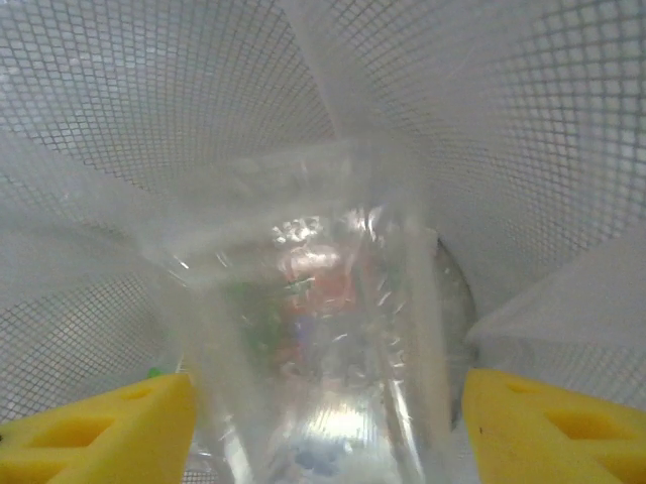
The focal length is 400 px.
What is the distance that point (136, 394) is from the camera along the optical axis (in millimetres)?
80

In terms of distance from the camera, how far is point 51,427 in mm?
68

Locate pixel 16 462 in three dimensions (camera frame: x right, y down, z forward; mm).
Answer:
(-46, 33, 58)

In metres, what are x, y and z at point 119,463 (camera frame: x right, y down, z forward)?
(-0.033, 0.035, 0.062)

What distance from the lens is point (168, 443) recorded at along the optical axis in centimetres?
8.0

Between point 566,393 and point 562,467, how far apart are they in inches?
0.93

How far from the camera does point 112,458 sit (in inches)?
2.38

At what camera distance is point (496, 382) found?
0.268ft

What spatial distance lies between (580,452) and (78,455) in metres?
0.074

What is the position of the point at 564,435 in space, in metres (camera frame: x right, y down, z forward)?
(0.038, 0.030, 0.062)

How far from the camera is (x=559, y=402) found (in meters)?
0.073

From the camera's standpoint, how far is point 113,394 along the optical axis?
0.261 feet

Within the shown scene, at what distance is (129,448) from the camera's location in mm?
65

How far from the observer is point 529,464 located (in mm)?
66
